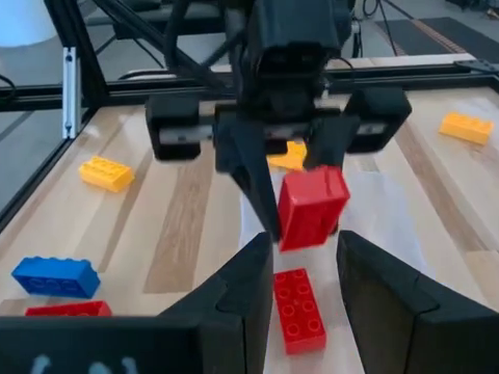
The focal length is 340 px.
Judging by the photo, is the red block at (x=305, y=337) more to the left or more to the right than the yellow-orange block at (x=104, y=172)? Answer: Right
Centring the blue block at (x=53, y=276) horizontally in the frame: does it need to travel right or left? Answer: Right
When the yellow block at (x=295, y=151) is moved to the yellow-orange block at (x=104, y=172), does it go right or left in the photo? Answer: Left
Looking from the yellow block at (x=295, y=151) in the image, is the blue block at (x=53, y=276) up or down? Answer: Down
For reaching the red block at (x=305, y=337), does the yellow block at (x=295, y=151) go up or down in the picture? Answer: Down
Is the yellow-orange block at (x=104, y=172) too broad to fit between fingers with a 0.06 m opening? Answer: No
